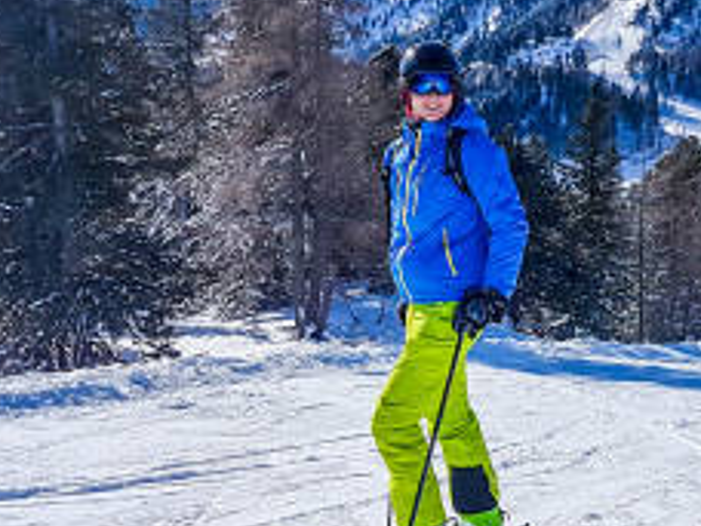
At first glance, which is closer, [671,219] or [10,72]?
[10,72]

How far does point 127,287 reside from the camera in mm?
20546

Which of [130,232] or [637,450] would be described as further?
[130,232]

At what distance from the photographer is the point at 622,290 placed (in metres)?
38.2

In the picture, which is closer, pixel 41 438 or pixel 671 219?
pixel 41 438

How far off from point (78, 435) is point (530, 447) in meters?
3.76

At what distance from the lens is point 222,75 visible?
19.4 meters

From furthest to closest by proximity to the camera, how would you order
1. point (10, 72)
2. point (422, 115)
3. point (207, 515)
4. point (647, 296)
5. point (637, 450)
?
point (647, 296)
point (10, 72)
point (637, 450)
point (207, 515)
point (422, 115)

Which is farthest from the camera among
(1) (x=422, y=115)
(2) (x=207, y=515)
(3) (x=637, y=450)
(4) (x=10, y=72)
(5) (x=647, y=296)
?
(5) (x=647, y=296)

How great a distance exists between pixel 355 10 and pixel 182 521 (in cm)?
1455

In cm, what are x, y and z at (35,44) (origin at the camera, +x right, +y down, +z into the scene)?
(-617, -439, 2007)

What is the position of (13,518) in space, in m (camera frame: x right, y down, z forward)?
(-1.99, 1.53, 6.27)

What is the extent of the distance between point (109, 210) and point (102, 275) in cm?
143

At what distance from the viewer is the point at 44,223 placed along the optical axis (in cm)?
2001

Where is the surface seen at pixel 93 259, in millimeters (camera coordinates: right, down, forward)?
(-4914, -96, 19797)

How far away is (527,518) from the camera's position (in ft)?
19.5

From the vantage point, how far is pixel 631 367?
40.6 ft

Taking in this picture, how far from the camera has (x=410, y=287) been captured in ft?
15.6

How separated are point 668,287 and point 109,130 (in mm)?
27805

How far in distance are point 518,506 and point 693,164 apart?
4586 centimetres

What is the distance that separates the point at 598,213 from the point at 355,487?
29188 millimetres

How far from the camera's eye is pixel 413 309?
16.0 feet

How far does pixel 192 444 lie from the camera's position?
317 inches
